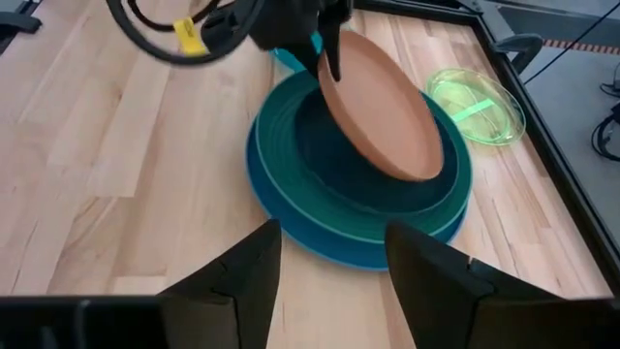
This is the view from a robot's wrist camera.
How far is it, along the gripper's heading, from the fingertips to the teal plate near x=325, y=208 in cm? Digits only.
Answer: 17.2
Determine the axial distance between the fingertips and the blue plate near x=356, y=253. Use cm. Digits only.
Answer: 15.8
which way to nudge the arm for the tan plate near x=380, y=111, left or right
Answer: right
Quick check: fingertips to the tan plate near x=380, y=111, along the approach axis, how far in cm? Digits only.
Answer: 26.9
Relative to my fingertips, how far to the side is the blue plate near x=356, y=253 in cm? Digits only. Count right as positive.
Answer: 3.5
